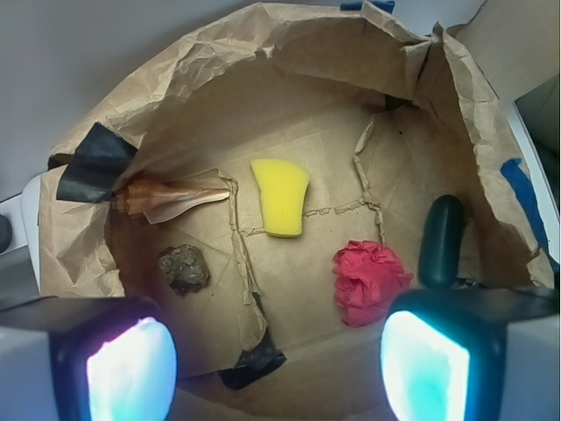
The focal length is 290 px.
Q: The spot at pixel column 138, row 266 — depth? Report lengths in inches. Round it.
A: 8
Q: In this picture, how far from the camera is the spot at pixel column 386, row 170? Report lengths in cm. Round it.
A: 23
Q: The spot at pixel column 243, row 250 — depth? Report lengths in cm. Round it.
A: 22
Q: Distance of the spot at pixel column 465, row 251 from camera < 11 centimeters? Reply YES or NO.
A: NO
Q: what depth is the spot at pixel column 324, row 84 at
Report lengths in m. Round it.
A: 0.22
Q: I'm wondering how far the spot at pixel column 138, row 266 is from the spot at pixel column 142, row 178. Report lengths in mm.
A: 65
